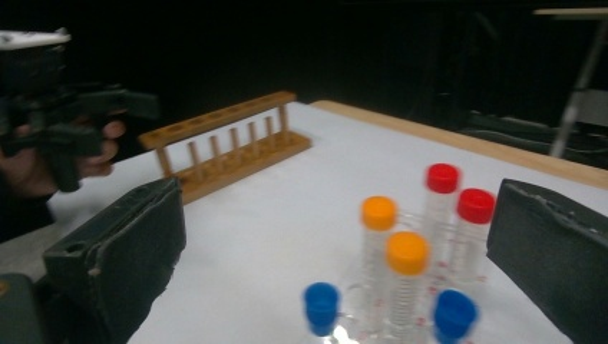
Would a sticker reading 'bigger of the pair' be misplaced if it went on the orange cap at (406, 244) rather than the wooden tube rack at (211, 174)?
yes
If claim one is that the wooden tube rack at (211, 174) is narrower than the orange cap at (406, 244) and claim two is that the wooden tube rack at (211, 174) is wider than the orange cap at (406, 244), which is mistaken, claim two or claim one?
claim one
